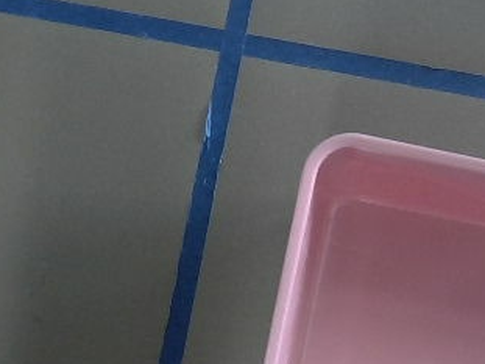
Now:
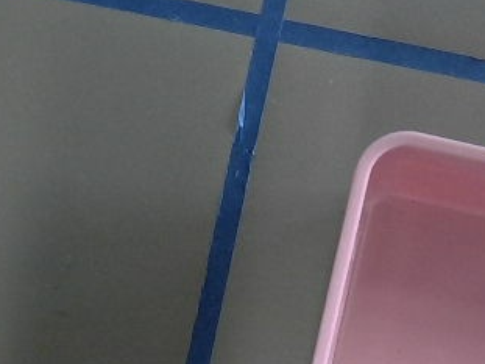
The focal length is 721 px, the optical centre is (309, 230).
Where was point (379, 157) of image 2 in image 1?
[324, 158]
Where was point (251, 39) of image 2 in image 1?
[216, 53]
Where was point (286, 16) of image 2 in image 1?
[249, 31]
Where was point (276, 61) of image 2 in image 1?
[240, 74]
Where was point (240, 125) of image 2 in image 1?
[207, 135]
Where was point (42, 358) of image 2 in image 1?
[20, 363]
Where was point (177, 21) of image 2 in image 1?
[145, 37]
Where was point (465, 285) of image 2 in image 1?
[425, 284]
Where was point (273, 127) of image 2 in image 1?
[239, 136]
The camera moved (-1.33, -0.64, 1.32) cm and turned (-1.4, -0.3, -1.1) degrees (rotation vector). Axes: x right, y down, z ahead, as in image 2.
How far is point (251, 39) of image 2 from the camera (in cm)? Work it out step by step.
Match in image 1: (216, 53)
Lens distortion: small
Corrected for the turn = (216, 53) rotated by (1.4, 0.3, 1.1) degrees = (223, 33)
Disparity in x = 223 − 251 = -28 px
Pixels from centre = 223 − 309 = -86 px
Depth = (focal length × move right − pixels from centre × move ahead) ÷ disparity = (721 × (-1.33) − (-86) × 1.32) ÷ (-28) = (-958.93 − (-113.52)) ÷ (-28) = -845.41 ÷ (-28) = 30.2 cm
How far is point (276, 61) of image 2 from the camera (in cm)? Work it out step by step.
Match in image 1: (240, 74)
Lens distortion: small
Corrected for the turn = (240, 74) rotated by (1.4, 0.3, 1.1) degrees = (247, 54)
Disparity in x = 247 − 276 = -29 px
Pixels from centre = 247 − 309 = -62 px
Depth = (focal length × move right − pixels from centre × move ahead) ÷ disparity = (721 × (-1.33) − (-62) × 1.32) ÷ (-29) = (-958.93 − (-81.84)) ÷ (-29) = -877.09 ÷ (-29) = 30.2 cm
